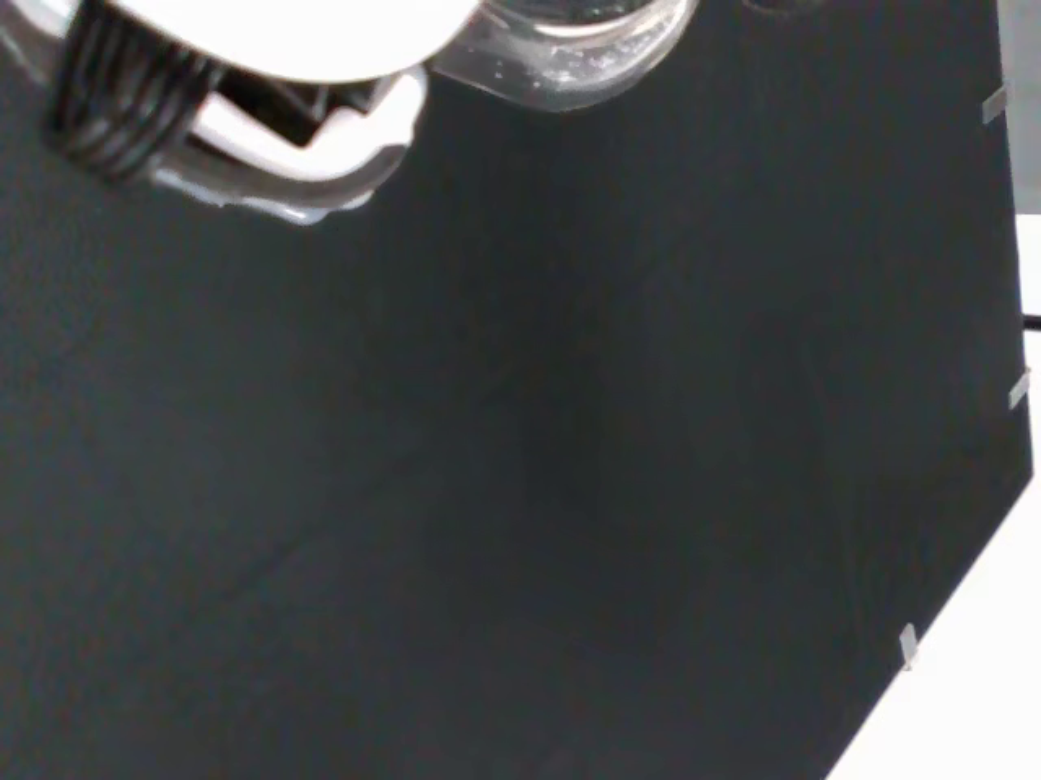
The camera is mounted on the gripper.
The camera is 35.9 cm above the tabletop.
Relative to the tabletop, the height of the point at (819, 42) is 0.0 cm.
